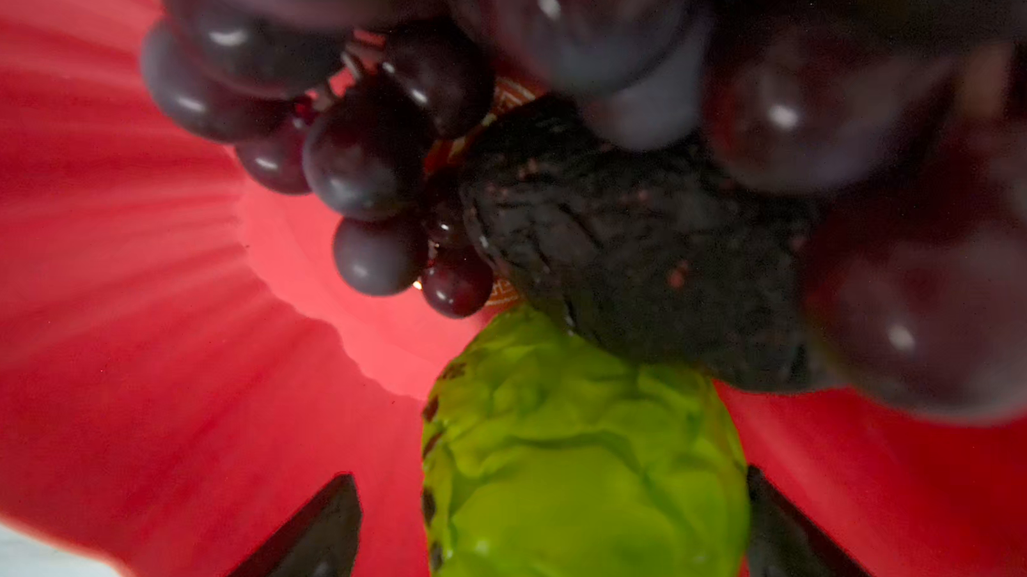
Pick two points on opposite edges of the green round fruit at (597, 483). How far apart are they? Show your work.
True span ≈ 5.8 cm
Edge pixels: (424, 483), (744, 483)
Span in the image = 744 - 424 = 320 px
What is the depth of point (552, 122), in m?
0.067
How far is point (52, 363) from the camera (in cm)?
10.5
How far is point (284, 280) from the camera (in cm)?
12.8
